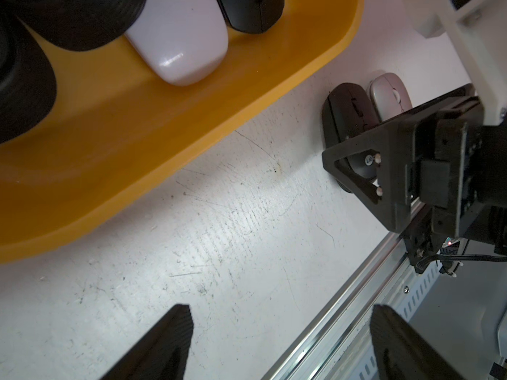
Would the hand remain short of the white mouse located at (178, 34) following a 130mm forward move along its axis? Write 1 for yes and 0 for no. 0
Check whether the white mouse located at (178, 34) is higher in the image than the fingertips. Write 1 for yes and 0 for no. 1
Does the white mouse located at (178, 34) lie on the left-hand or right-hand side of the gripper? left
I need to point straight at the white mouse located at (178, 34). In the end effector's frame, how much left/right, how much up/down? 56mm left, then 96mm up
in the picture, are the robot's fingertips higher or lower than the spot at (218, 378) higher
